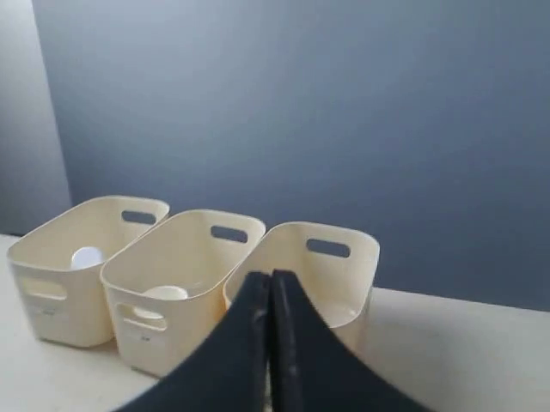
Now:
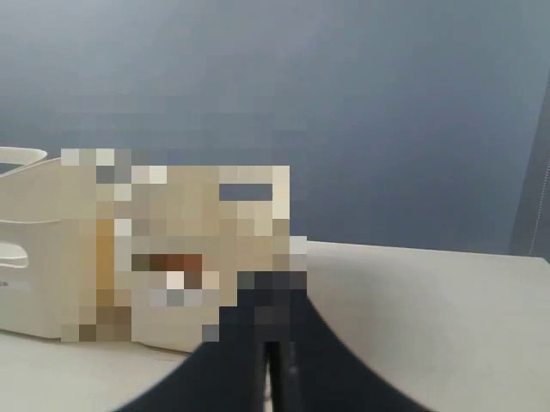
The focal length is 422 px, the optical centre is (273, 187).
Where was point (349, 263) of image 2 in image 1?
[428, 323]
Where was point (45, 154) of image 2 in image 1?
[168, 208]
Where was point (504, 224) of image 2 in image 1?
out of view
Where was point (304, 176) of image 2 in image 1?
[386, 218]
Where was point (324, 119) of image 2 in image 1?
[408, 167]
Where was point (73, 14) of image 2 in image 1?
[185, 73]
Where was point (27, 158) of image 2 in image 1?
[156, 211]
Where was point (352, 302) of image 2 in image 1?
[429, 370]
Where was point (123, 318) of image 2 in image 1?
hidden
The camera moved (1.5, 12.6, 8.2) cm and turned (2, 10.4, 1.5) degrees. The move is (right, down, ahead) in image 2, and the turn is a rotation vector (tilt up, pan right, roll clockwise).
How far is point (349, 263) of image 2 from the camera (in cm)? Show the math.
Match in image 1: (428, 323)
Lens distortion: small
Without the rotation = (428, 323) rotated by (-2, -10.4, -1.5) degrees = (350, 329)
Shift in y = 329 - 263 = 66 px
Pixels from centre = 329 - 187 = 142 px
Depth = (focal length * move down - pixels from centre * move ahead) / shift = (422 * 12.6 - 142 * 8.2) / 66 = (5317.2 - 1164.4) / 66 = 4152.8 / 66 = 62.9 cm
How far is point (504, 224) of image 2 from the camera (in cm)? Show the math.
Match in image 1: out of view, so can't triangulate
Depth by eye ~ 94.1 cm
